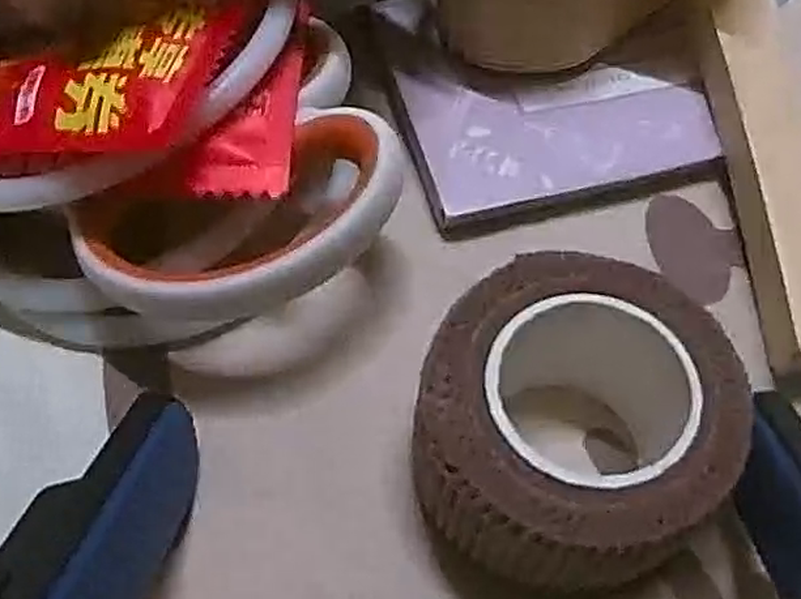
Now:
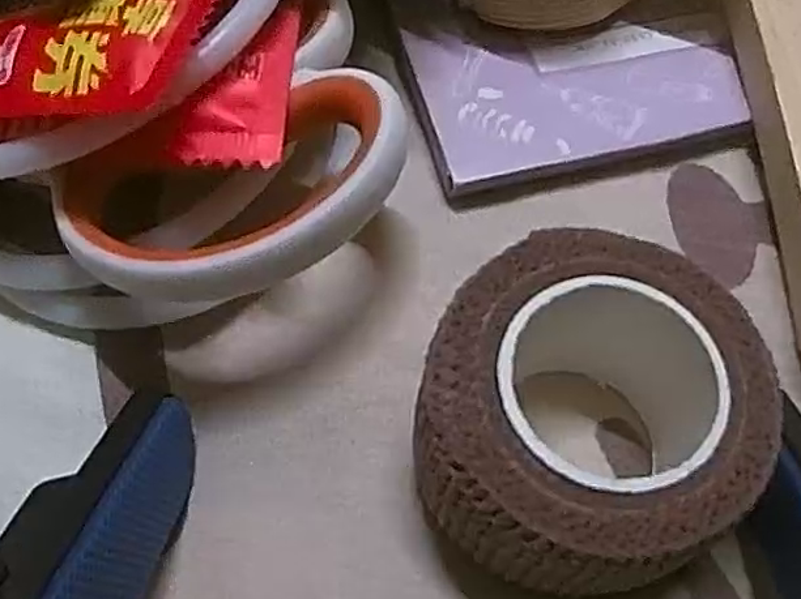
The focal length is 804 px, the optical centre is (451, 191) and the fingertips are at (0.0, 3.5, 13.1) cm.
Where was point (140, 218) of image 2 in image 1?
[152, 243]
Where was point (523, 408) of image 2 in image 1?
[510, 413]
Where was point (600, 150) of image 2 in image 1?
[581, 184]
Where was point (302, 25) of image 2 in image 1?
[304, 67]
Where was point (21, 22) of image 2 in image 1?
[40, 63]
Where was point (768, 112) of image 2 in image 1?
[738, 147]
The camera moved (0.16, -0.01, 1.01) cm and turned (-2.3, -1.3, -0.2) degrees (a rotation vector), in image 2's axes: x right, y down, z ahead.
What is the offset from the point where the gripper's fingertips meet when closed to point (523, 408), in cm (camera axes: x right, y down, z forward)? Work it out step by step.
In image 1: (510, 413)
Lens distortion: too large to triangulate
Depth by eye ≈ 11.0 cm
Right of the camera = (x - centre x) × depth / focal length = (523 - 451) × 11.0 / 804 = 1.0 cm
Down from the camera = (y - centre y) × depth / focal length = (408 - 191) × 11.0 / 804 = 3.0 cm
Offset = (right, down, depth) - fingertips = (1.0, 3.0, 11.0) - (0.0, 3.5, 13.1) = (1.0, -0.5, -2.1) cm
Between the fingers? yes
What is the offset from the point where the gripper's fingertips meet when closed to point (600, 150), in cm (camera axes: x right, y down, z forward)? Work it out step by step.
In image 1: (581, 184)
Lens distortion: small
With the camera's turn undone = (581, 184) rotated by (2.3, 1.3, 0.2) degrees = (600, 152)
Disparity in y = 152 - 150 = 2 px, too small to triangulate
Depth by eye ≈ 13.5 cm
Right of the camera = (x - centre x) × depth / focal length = (600 - 451) × 13.5 / 804 = 2.5 cm
Down from the camera = (y - centre y) × depth / focal length = (150 - 191) × 13.5 / 804 = -0.7 cm
Offset = (right, down, depth) - fingertips = (2.5, -0.7, 13.5) - (0.0, 3.5, 13.1) = (2.5, -4.2, 0.4) cm
Between the fingers? no
